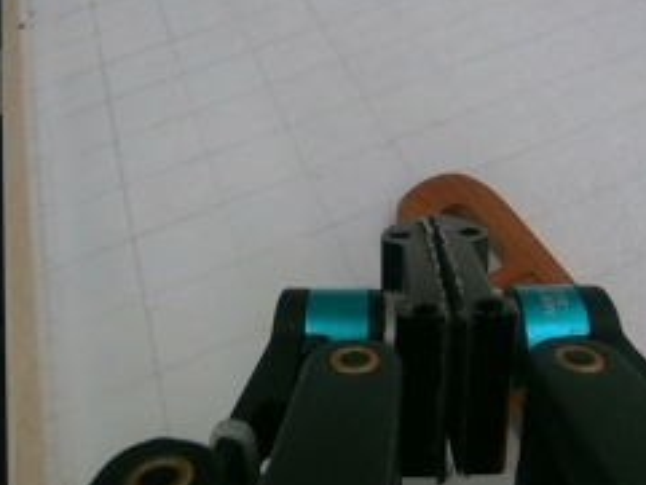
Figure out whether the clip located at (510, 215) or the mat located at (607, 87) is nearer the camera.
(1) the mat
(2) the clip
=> 2
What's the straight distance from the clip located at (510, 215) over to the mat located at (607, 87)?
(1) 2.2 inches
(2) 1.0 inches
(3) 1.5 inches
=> 1
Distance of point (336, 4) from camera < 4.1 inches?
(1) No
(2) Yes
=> 1
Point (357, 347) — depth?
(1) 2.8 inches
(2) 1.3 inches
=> 1
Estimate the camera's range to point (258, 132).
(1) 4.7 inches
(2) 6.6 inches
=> 2
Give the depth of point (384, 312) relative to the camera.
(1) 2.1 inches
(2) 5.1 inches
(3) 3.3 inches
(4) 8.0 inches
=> 3
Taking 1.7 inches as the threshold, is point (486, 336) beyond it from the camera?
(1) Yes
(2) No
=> 1
